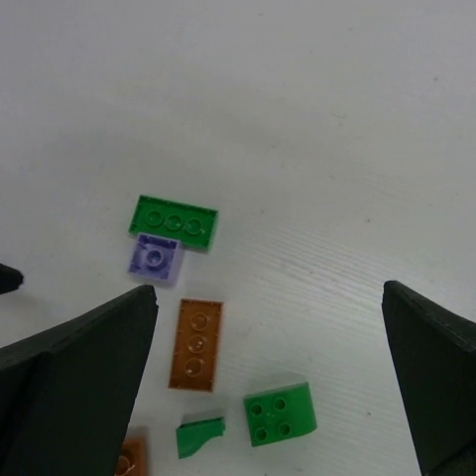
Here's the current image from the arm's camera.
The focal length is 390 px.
Edge to edge, the green lego located at (279, 414) spans 1.3 inches.
Measured end to end, the green lego located at (279, 414) is approximately 1.8 inches.
The camera sees the greyish-purple lego located at (158, 255) at a depth of 11.6 inches.
Along the camera's viewing axis, the green lego located at (279, 414) is 10.5 inches out.
